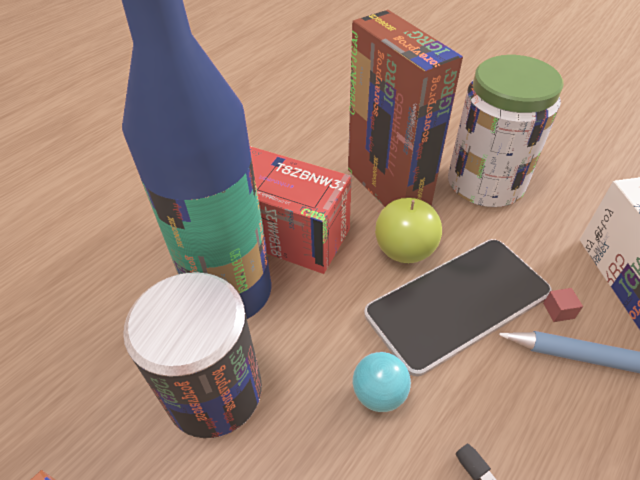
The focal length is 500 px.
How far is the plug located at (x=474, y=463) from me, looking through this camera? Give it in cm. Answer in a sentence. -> The plug located at (x=474, y=463) sits about 33.9 cm away.
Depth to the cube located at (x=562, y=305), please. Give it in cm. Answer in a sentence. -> I'd say 41.2 cm.
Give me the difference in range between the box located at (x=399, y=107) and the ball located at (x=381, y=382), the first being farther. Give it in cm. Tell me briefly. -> by 7.3 cm
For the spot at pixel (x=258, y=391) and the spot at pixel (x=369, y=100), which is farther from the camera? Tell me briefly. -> The spot at pixel (x=369, y=100).
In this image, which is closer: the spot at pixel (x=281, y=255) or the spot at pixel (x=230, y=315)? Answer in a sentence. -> The spot at pixel (x=230, y=315) is nearer.
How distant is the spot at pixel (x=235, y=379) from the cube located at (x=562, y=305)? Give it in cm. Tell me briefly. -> About 27.4 cm apart.
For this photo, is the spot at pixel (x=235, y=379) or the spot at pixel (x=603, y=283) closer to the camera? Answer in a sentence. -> The spot at pixel (x=235, y=379) is closest.
